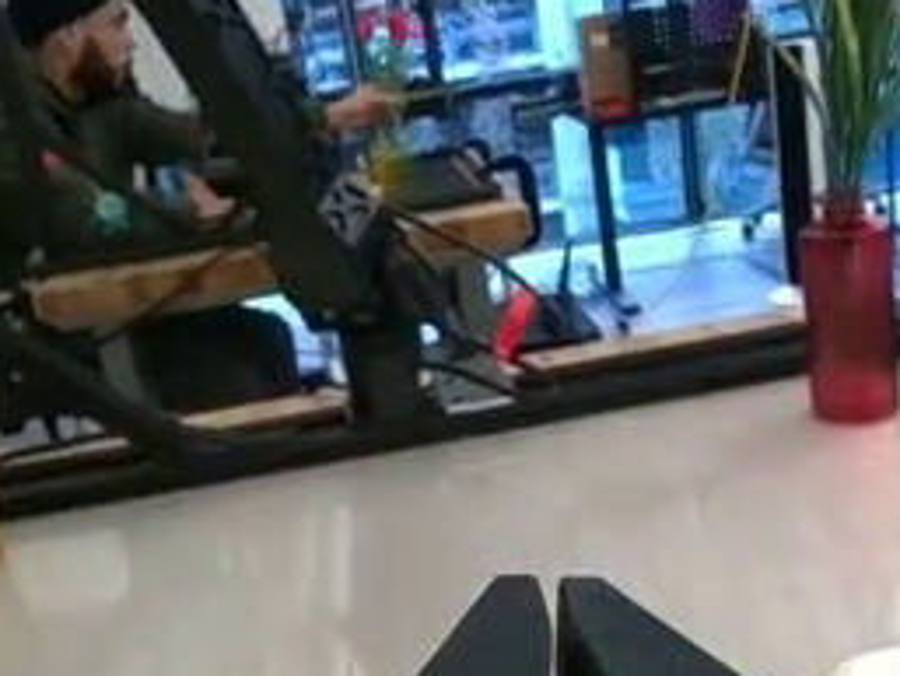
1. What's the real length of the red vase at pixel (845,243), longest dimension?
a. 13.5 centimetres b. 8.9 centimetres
a.
